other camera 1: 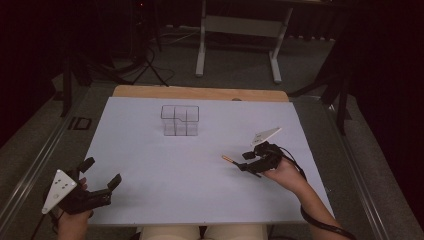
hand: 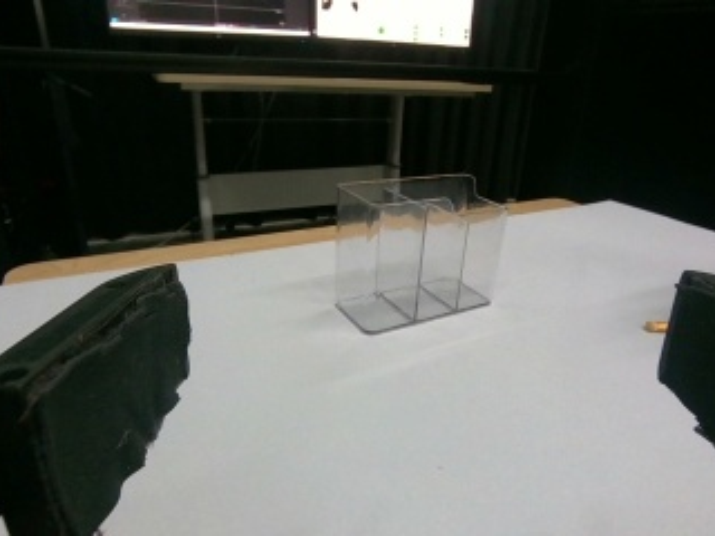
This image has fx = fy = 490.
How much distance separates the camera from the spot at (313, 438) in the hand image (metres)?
0.265 m.
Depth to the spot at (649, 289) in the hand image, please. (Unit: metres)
0.460 m.
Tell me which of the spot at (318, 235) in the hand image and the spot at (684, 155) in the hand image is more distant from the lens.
The spot at (684, 155) in the hand image.
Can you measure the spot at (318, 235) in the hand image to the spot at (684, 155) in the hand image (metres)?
1.071 m.
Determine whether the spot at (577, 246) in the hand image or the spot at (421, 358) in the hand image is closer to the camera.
The spot at (421, 358) in the hand image.
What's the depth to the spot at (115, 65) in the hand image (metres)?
1.021 m.
